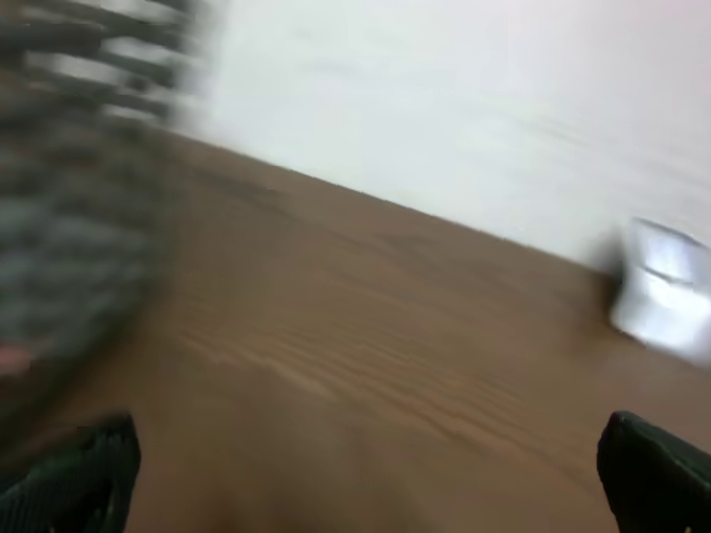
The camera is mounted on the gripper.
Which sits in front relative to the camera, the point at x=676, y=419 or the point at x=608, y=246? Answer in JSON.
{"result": "point at x=676, y=419"}
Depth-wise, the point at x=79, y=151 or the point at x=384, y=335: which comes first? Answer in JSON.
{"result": "point at x=79, y=151"}
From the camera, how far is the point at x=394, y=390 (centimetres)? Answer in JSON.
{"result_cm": 34.2}
